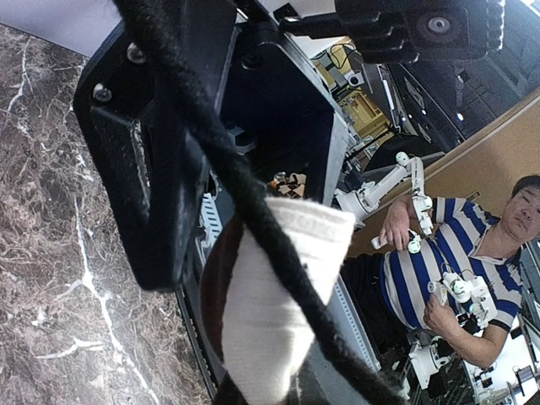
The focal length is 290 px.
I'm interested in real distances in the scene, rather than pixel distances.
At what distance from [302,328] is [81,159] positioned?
1.200 feet

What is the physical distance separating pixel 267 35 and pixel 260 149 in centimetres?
5.9

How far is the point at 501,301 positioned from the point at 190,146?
3.600 feet

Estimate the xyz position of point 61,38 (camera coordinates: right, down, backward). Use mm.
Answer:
(-368, -301, -379)

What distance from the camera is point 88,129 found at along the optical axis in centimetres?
8.4

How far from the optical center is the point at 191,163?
0.066 metres

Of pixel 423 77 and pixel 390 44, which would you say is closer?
pixel 390 44

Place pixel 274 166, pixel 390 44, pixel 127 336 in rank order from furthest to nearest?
pixel 127 336, pixel 274 166, pixel 390 44

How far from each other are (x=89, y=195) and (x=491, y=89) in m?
4.149

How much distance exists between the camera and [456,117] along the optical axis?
328.2 cm

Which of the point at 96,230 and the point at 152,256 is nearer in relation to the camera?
the point at 152,256

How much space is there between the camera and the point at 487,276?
0.771m

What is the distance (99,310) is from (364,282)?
998 mm

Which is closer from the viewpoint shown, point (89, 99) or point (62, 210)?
point (89, 99)

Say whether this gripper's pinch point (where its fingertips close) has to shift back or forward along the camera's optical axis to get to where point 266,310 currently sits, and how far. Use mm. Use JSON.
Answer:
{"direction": "back", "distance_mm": 26}

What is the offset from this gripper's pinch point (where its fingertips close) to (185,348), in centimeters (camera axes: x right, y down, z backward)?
(-9.3, 11.4, -20.7)

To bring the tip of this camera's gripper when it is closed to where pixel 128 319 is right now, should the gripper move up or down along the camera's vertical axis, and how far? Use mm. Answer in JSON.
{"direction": "down", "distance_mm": 68}

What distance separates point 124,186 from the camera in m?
0.078

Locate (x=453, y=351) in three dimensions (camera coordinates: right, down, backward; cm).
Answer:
(65.5, 50.8, -75.6)

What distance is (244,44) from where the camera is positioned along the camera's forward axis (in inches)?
3.68

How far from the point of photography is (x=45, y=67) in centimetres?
33.0

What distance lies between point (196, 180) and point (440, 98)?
176.60 inches

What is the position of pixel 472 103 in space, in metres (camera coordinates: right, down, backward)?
(2.790, -1.336, -3.009)

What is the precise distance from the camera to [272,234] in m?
0.066

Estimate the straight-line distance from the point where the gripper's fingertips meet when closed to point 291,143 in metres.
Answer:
0.091

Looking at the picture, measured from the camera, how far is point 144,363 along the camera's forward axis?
25.1cm

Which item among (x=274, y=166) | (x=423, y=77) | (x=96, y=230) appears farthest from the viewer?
(x=423, y=77)
